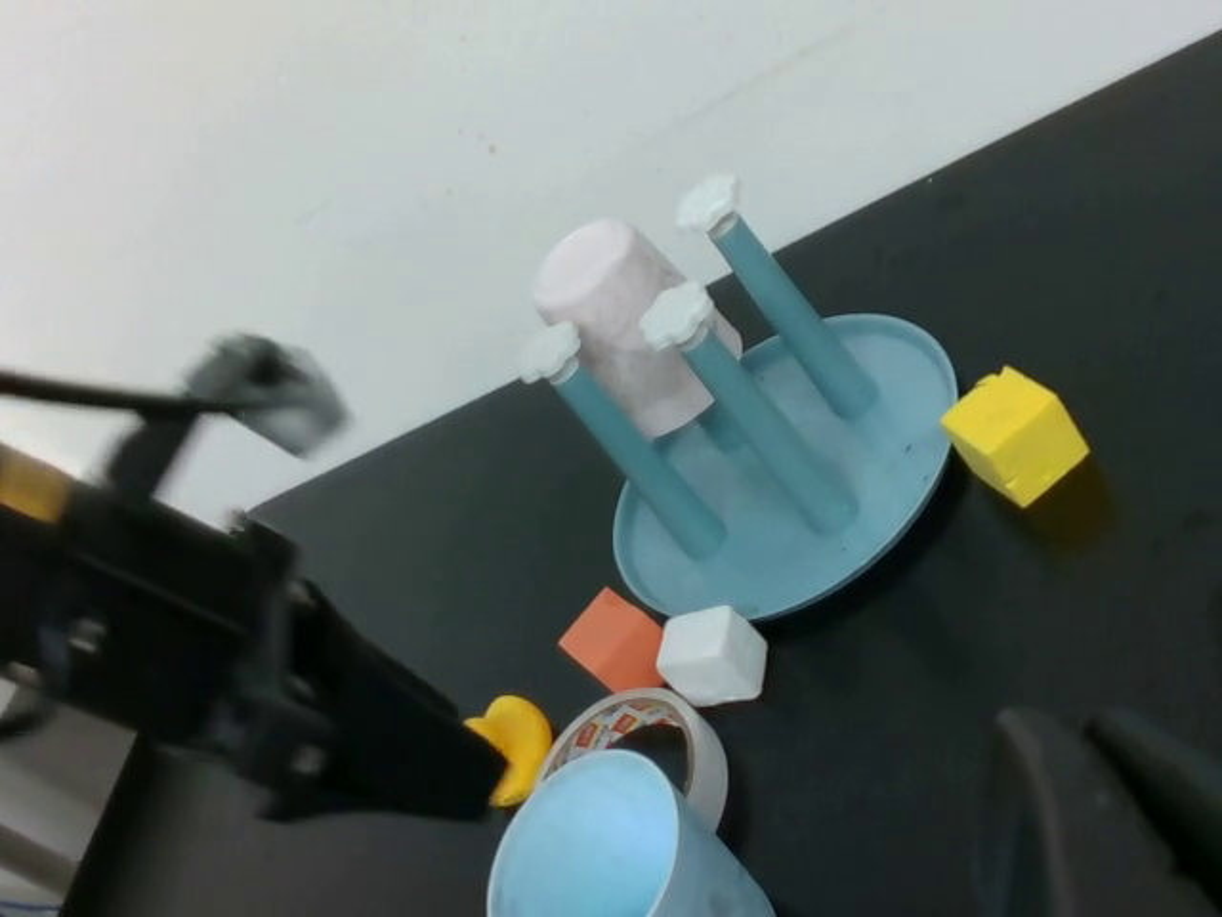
camera range to the orange cube near column 611, row 639 = 43 cm
farther object (the white cube near column 711, row 654 | the cup) = The white cube
breadth of the orange cube near column 611, row 639 = 4 cm
width of the white cube near column 711, row 654 = 4 cm
